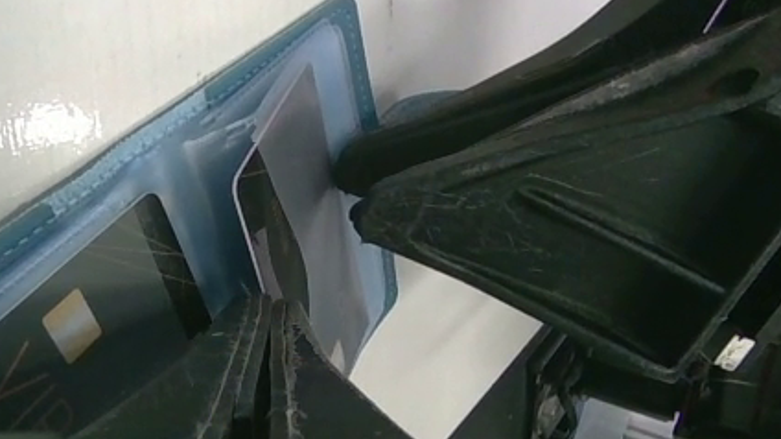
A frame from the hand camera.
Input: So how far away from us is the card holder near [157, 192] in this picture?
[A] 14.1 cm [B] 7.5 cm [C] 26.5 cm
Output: A
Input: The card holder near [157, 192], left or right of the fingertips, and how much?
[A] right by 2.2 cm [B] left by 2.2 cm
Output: B
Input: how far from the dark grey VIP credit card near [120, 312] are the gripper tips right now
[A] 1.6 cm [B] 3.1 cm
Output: B
